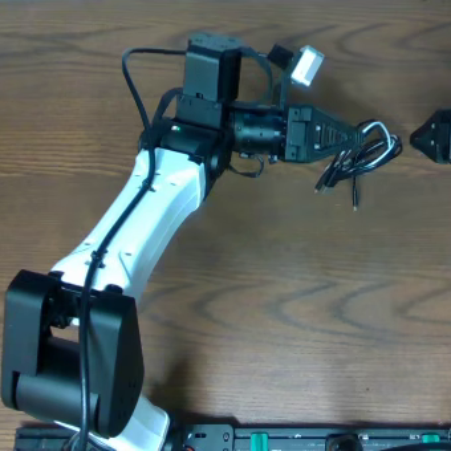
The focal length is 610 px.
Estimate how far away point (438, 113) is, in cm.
74.1
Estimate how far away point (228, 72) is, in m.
0.631
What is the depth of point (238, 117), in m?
0.666
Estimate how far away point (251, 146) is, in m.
0.678
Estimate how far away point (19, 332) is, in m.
0.447
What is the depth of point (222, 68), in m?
0.618
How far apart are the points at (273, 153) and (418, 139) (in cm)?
21.4
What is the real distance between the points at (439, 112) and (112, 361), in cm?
48.8
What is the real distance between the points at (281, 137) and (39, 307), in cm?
32.9
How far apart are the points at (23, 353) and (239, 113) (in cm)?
33.6
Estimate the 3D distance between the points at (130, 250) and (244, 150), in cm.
23.4
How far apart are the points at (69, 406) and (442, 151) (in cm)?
50.1
